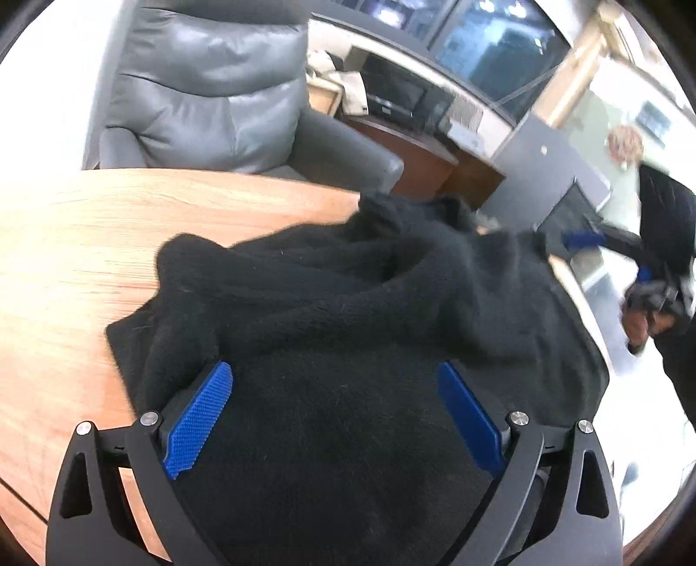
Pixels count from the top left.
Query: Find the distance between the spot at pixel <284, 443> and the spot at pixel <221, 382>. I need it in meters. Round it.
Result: 0.05 meters
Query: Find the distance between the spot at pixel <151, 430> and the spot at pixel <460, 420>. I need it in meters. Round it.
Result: 0.11 meters
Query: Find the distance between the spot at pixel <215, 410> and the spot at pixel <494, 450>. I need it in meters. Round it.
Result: 0.11 meters
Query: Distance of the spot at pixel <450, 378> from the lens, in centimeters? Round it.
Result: 10 centimeters
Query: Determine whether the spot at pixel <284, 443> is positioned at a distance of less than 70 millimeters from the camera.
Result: no
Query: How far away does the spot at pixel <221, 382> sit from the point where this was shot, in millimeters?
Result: 109 millimeters
